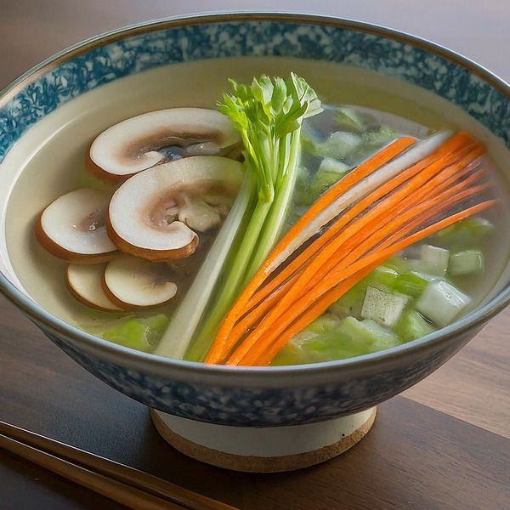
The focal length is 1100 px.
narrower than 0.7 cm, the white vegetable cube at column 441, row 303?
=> no
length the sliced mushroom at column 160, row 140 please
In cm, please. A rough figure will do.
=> I'd say 6 cm.
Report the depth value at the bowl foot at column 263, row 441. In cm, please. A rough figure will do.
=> Somewhere near 35 cm.
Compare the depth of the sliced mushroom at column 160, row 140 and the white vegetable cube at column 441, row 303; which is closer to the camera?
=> Going with the white vegetable cube.
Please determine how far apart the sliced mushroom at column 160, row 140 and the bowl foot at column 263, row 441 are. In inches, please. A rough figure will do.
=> Estimated: 5 in.
